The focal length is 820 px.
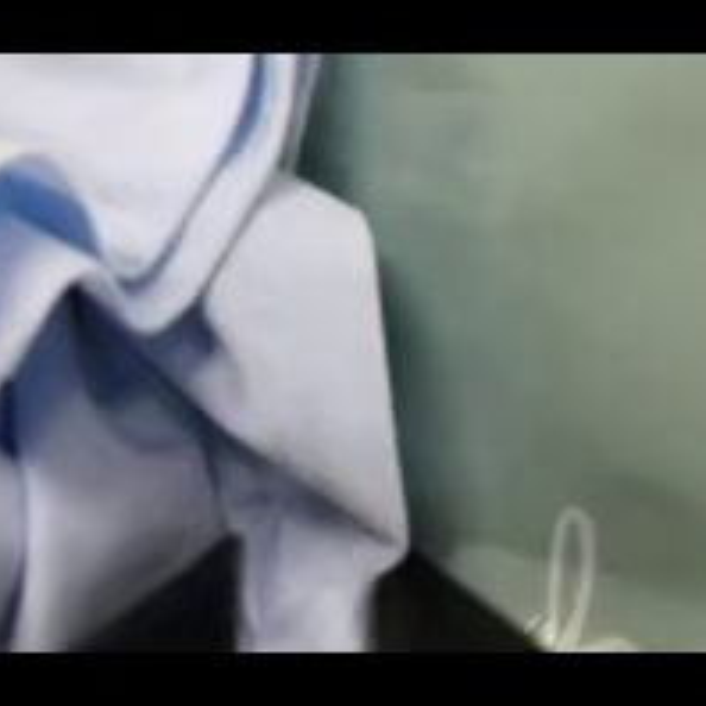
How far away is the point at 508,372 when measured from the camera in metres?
0.15

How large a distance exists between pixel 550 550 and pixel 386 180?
0.07 m

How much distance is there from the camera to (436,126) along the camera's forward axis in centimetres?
13.9

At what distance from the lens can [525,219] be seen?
0.450ft

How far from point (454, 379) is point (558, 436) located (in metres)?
0.02

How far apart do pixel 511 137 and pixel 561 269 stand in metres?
0.02

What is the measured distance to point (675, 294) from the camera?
128mm

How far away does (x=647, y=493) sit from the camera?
139 millimetres

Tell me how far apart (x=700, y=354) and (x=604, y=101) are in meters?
0.04

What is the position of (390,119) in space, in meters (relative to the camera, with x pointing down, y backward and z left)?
(-0.040, -0.142, -0.006)

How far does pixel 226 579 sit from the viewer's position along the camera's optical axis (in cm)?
16.1

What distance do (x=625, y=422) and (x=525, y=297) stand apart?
0.03 metres

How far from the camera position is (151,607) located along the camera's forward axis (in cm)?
14.4

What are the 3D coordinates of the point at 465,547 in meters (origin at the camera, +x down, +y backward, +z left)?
(0.039, -0.165, -0.023)

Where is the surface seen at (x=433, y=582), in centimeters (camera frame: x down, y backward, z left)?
(4.5, -15.8, -1.6)

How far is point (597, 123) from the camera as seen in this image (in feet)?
0.41

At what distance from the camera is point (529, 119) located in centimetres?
13.2
